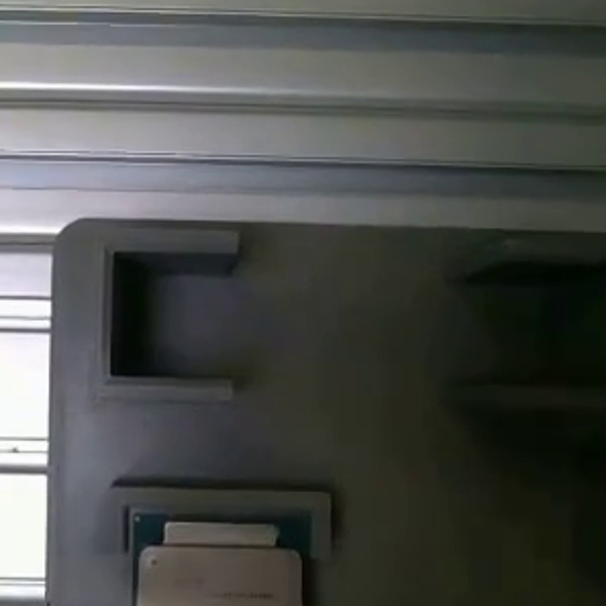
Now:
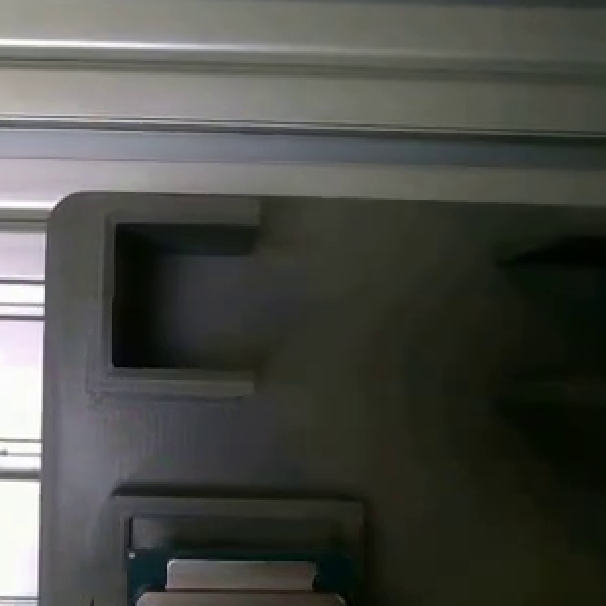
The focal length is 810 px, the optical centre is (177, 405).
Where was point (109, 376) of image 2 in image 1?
[107, 384]
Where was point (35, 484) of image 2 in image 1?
[43, 478]
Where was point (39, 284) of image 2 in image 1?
[47, 300]
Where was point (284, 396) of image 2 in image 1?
[263, 399]
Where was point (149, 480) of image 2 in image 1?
[144, 474]
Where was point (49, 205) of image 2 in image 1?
[55, 230]
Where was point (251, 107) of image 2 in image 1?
[234, 143]
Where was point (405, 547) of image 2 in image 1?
[370, 532]
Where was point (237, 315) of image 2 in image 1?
[221, 327]
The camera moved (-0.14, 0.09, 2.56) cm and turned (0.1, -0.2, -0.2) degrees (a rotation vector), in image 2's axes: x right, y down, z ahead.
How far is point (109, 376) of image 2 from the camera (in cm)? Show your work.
In image 1: (107, 384)
Lens distortion: small
Without the rotation = (107, 384) rotated by (-0.1, 0.2, 0.2) degrees = (110, 385)
Disparity in y = 385 - 376 = 9 px, too small to triangulate
Depth ~ 15.5 cm
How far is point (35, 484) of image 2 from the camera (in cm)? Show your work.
In image 1: (43, 478)
Lens distortion: small
Without the rotation = (43, 478) rotated by (-0.1, 0.2, 0.2) degrees = (46, 479)
Disparity in x = 46 - 35 = 11 px
Pixels from centre = 46 - 177 = -131 px
Depth = (focal length * move right - pixels from centre * move ahead) / disparity = (810 * (-0.14) - (-131) * 2.56) / 11 = (-113.4 - (-335.36)) / 11 = 221.96 / 11 = 20.2 cm
